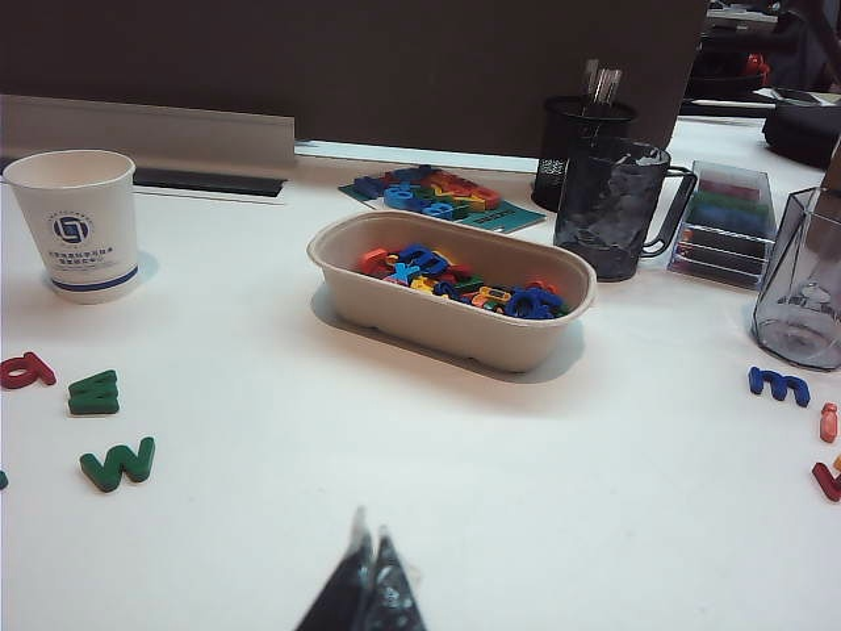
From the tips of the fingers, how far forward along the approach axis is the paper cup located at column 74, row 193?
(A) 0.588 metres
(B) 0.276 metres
(B)
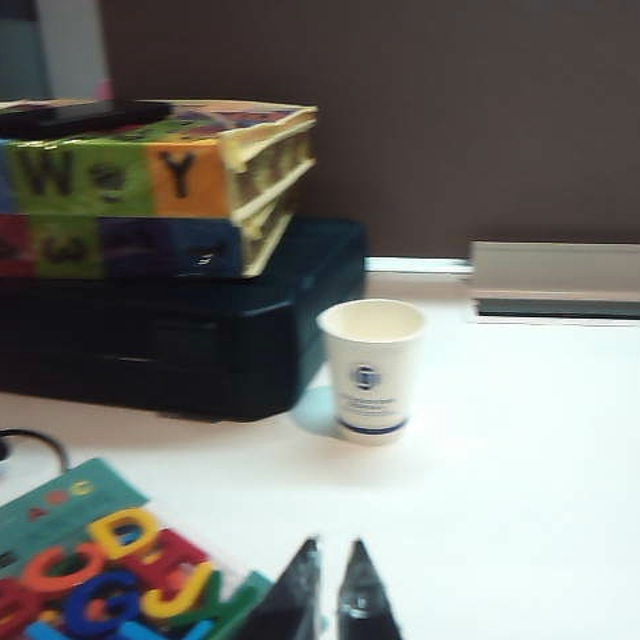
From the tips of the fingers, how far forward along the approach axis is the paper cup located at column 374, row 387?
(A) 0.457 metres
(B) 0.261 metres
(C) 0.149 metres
(B)
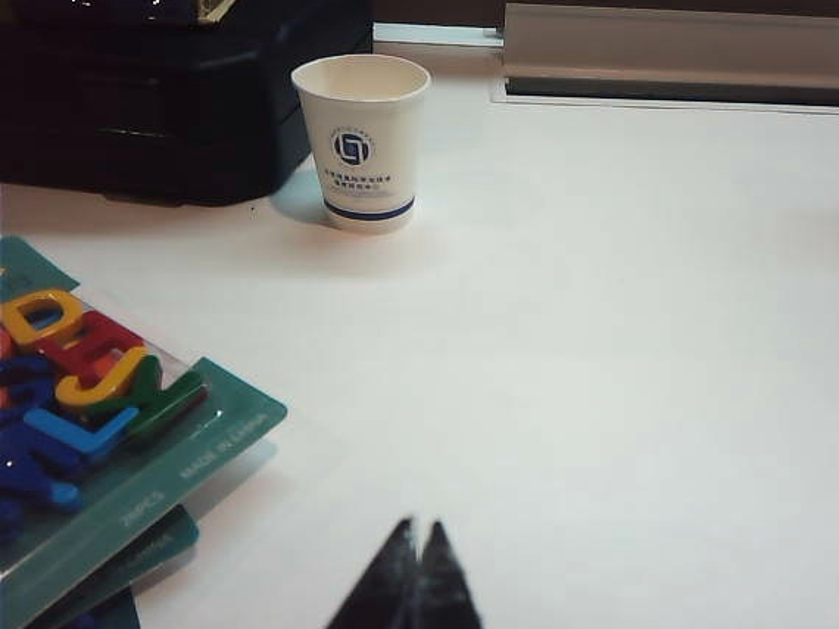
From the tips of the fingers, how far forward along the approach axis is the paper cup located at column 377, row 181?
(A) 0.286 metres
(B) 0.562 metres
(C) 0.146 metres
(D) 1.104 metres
(A)
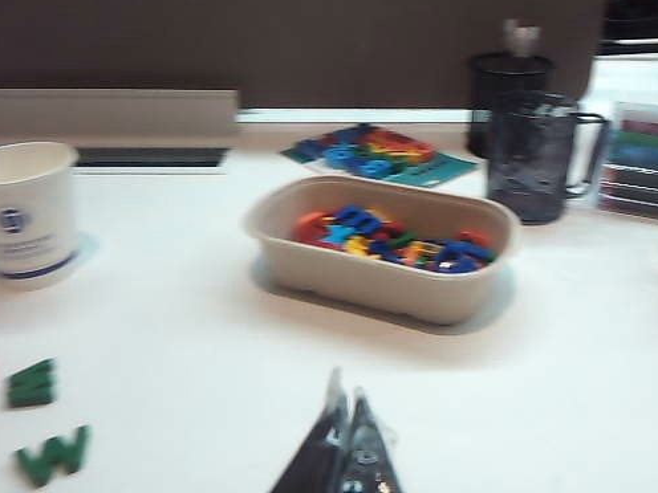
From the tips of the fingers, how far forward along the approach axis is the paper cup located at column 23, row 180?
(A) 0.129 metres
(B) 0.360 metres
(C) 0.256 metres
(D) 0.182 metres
(C)
